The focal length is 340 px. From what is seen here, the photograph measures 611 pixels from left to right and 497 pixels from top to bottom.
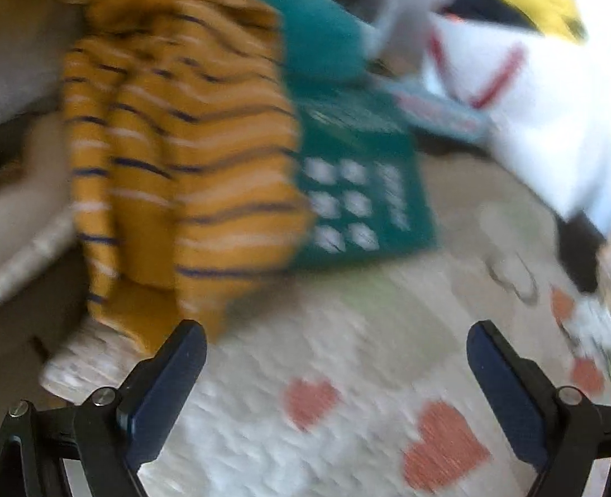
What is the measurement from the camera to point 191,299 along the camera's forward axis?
7.74 inches

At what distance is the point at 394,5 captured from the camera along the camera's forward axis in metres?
0.560

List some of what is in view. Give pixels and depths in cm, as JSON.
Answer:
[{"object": "mustard striped garment", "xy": [185, 165], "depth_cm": 22.5}, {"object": "quilted bedspread", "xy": [319, 456], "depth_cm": 20.8}, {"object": "green packet", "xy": [364, 199], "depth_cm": 34.3}]

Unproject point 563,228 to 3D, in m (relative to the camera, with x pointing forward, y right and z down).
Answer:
(0.550, 0.516, -0.031)

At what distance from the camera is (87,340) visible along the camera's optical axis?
20.5cm

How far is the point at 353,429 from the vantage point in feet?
0.753

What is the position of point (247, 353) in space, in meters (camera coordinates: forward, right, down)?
(0.246, -0.044, 0.078)

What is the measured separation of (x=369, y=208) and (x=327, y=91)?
0.153 m

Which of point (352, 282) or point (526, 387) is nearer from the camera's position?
point (526, 387)

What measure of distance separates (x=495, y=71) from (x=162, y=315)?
0.558 m

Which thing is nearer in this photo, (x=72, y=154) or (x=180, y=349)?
(x=180, y=349)

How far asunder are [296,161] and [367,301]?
5.81 inches

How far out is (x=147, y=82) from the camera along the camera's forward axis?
0.685 ft

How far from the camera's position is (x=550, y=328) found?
38.9 centimetres

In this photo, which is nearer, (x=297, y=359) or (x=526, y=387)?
(x=526, y=387)

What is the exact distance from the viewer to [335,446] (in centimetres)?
21.6

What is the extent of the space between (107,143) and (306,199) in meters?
0.182

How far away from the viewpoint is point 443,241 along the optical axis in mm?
433
